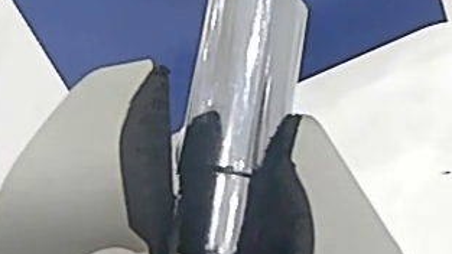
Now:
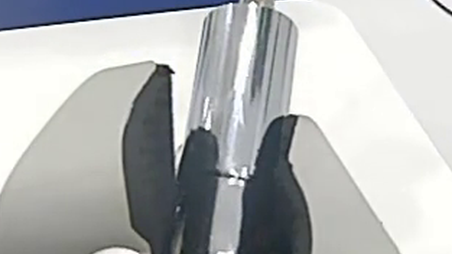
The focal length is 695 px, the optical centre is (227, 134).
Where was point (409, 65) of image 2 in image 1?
out of view
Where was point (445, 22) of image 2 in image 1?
out of view
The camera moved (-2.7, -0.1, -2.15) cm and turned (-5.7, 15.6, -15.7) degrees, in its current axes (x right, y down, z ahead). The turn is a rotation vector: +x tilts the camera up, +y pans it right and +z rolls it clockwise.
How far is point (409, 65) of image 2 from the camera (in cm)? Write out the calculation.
In image 1: out of view, so can't triangulate
Depth by eye ≈ 165.5 cm
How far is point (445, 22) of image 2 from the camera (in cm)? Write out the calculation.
In image 1: out of view, so can't triangulate
Depth by eye ≈ 180.2 cm
